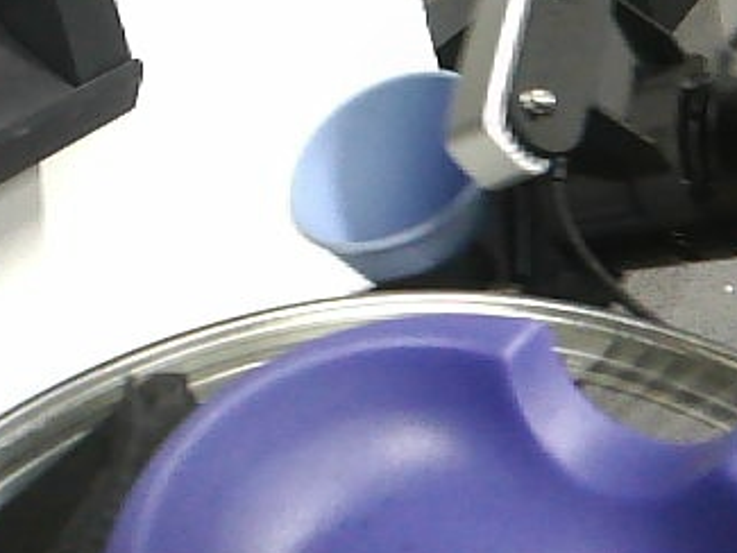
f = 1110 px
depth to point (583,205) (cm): 35.2
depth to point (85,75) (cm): 48.4
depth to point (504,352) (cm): 11.2
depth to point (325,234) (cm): 40.7
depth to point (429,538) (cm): 10.8
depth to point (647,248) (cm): 34.9
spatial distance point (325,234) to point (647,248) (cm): 11.9
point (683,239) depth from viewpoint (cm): 34.1
